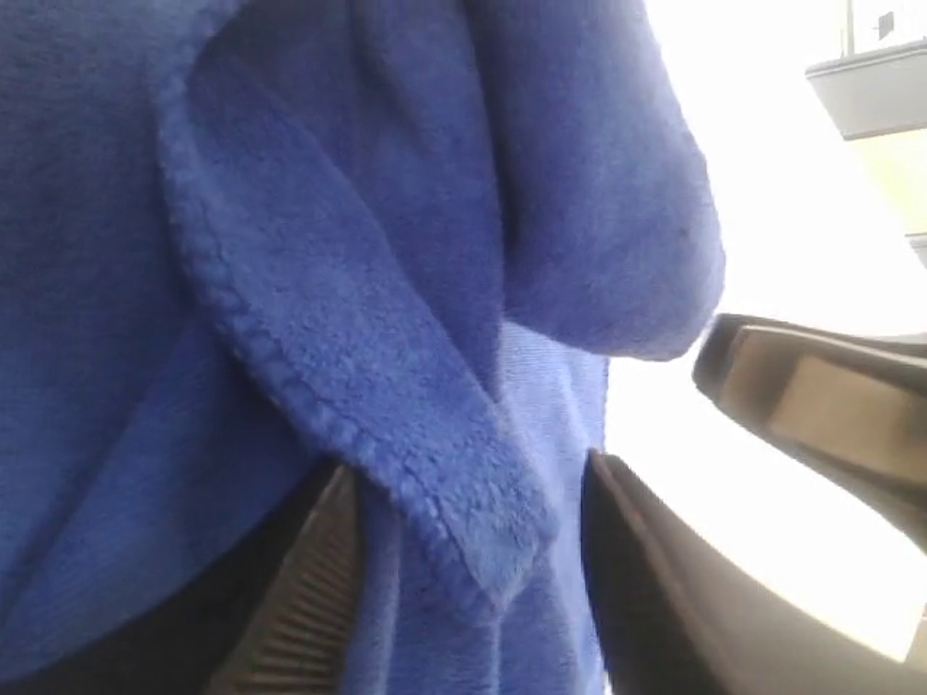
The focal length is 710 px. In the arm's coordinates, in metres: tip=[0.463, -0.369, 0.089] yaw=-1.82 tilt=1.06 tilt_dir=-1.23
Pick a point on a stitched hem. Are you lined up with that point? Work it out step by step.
Stitched hem: at (433, 498)
Spot straight below the gripper: (452, 504)
Gap right in the image ≈ -0.005 m
Gap up in the image ≈ 0.002 m
Image right, in the arm's axes = (cos(yaw), sin(yaw)) = (cos(-1.82), sin(-1.82)) = (-0.247, -0.969)
Image up, in the arm's axes = (-sin(yaw), cos(yaw)) = (0.969, -0.247)
Move = gap right × image right + gap up × image up = -0.005 × (-0.247, -0.969) + 0.002 × (0.969, -0.247) = (0.003, 0.004) m
Target = tip + move = (0.463, -0.369) + (0.003, 0.004) = (0.466, -0.365) m
Distance to move = √(0.003² + 0.004²) = 0.005 m
Lined up (within 0.02 m)? 0.005 < 0.02, so yes
